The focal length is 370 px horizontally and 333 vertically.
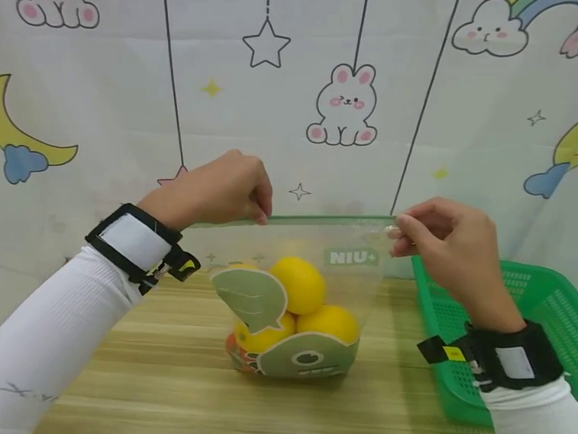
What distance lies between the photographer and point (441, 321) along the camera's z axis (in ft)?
1.900

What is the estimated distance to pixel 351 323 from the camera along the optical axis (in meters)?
0.503

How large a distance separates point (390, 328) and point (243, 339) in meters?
0.320

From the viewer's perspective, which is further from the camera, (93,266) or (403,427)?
(403,427)

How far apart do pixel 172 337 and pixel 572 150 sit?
766 mm

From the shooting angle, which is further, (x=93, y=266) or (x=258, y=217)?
(x=258, y=217)

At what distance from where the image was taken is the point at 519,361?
33.6cm

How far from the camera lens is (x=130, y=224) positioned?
0.286 metres

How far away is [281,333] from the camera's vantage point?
0.481m

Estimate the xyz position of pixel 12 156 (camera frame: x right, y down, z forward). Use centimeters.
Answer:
(-47.3, -11.6, 59.2)

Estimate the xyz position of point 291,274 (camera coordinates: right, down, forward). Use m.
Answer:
(0.003, 0.085, 0.496)

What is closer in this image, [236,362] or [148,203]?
[148,203]

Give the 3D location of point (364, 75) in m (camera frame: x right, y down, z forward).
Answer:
(0.113, -0.242, 0.602)

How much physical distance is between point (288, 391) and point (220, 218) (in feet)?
1.166

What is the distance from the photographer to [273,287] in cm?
45.5

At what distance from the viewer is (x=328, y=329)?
489 mm

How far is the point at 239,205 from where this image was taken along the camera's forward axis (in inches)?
14.09

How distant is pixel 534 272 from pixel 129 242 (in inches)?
29.34

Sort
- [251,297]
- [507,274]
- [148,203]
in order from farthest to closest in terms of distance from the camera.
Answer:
[507,274]
[251,297]
[148,203]

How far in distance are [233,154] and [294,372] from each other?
1.191 ft

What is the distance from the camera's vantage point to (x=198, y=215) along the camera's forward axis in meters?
0.328

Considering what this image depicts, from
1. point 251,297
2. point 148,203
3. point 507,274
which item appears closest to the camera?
point 148,203

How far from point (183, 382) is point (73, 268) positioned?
13.58 inches
